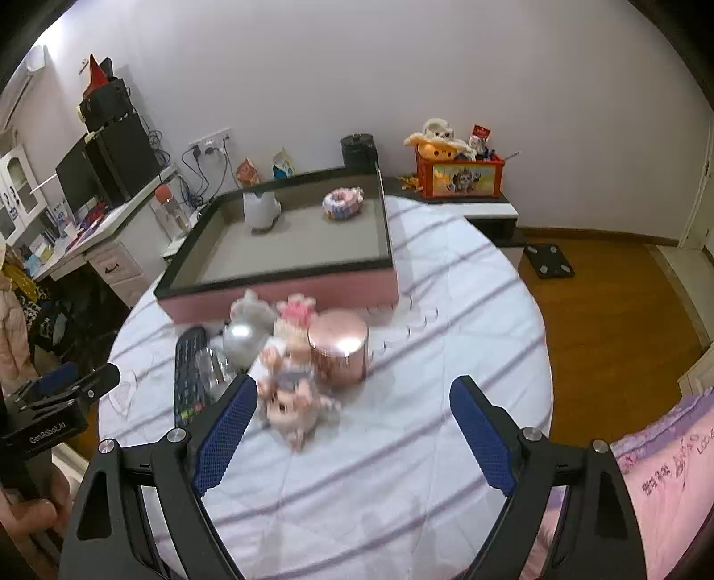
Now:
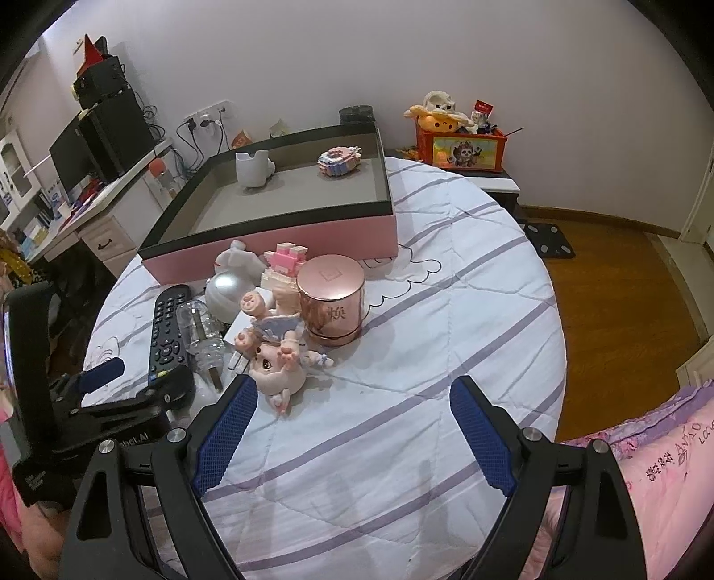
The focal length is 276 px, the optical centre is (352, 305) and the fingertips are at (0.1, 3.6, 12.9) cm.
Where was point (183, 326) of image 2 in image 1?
[202, 370]
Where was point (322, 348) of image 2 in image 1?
[331, 391]
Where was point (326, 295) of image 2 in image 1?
[334, 350]
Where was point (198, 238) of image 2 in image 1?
[213, 285]
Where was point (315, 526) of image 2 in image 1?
[324, 545]
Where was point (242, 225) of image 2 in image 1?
[255, 278]
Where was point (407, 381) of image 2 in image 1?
[405, 420]
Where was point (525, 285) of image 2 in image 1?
[514, 327]
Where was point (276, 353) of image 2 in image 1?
[291, 398]
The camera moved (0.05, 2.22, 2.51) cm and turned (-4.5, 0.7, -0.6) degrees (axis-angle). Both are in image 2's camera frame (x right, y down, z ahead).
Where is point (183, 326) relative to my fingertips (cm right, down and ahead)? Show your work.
Match in image 1: (202, 370)
Lens distortion: too large to triangulate
Depth ≈ 19.4 cm
Right of the camera ≈ -13.8 cm
Down from the camera ≈ 1.7 cm
From the fingertips = (right, down, depth) - fingertips = (-13.8, 1.7, 19.4) - (0.1, 3.6, 12.9) = (-13.9, -1.9, 6.5) cm
Between the fingers? no
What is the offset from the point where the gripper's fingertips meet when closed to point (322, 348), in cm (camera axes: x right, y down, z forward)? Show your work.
Match in image 1: (331, 391)
Lens distortion: too large to triangulate
Depth ≈ 20.3 cm
Right of the camera = (x - centre x) × depth / focal length = (322 - 352) × 20.3 / 276 = -2.2 cm
Down from the camera = (y - centre y) × depth / focal length = (348 - 305) × 20.3 / 276 = 3.2 cm
From the fingertips = (right, down, depth) - fingertips = (-2.2, 3.2, 20.3) - (0.1, 3.6, 12.9) = (-2.3, -0.4, 7.4) cm
Between the fingers? no
